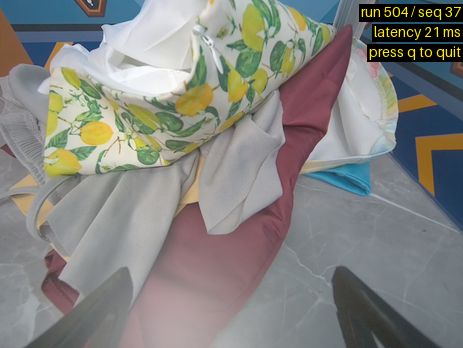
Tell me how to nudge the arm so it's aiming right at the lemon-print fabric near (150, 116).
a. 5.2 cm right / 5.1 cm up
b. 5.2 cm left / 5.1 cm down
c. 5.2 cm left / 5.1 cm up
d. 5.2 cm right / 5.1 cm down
c

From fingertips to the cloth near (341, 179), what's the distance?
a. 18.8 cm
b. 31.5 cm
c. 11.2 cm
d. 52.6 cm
a

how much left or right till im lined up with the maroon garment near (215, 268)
1.1 cm left

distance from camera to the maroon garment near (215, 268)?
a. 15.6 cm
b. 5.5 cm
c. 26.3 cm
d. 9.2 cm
a

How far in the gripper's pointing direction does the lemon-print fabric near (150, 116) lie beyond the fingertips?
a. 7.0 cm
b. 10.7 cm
a

